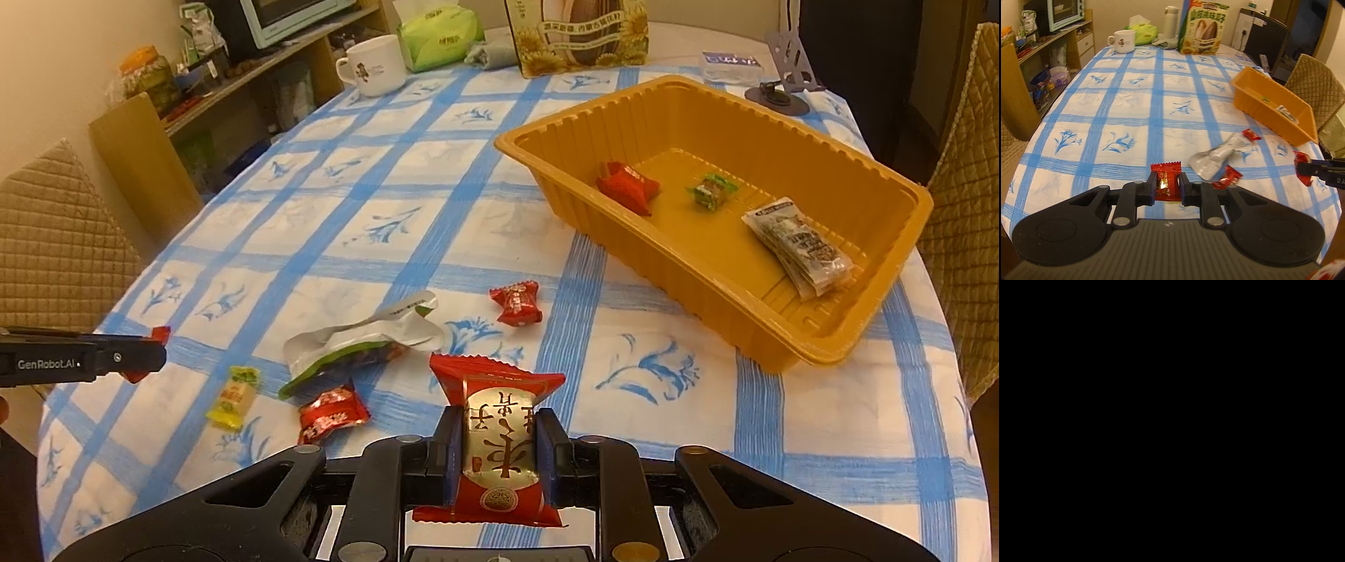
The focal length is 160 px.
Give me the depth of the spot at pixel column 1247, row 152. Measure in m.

0.300

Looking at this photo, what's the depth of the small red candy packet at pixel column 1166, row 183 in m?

0.141

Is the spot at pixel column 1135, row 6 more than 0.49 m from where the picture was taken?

Yes

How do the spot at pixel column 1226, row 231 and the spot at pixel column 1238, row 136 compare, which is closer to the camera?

spot at pixel column 1226, row 231

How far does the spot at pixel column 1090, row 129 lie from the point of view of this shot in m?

0.293

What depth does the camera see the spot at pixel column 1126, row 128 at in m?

0.304

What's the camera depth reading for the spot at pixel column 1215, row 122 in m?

0.347

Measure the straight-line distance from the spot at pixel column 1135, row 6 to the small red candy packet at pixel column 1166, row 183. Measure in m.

1.394

